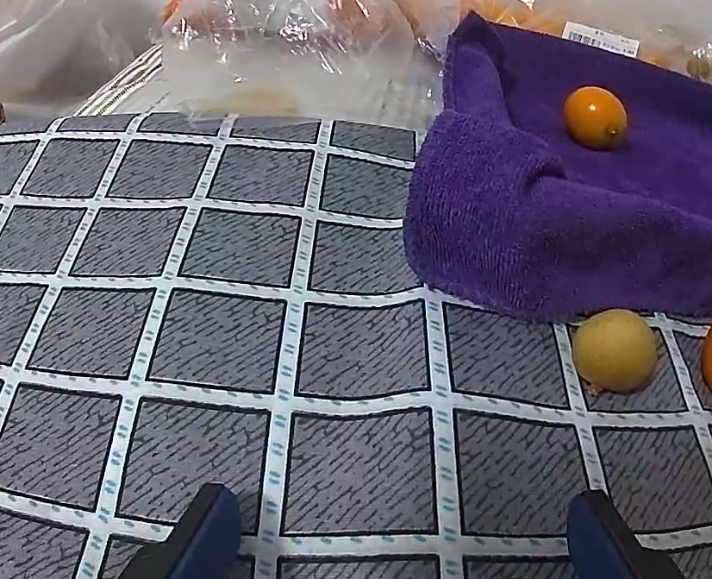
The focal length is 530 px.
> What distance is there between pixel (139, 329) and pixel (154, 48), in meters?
0.284m
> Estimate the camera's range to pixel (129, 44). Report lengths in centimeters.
49.3cm
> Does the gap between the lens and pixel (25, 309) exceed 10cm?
yes
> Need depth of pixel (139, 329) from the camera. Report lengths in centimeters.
15.0cm
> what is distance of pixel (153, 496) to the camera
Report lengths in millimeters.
114mm
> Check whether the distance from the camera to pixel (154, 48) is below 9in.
no
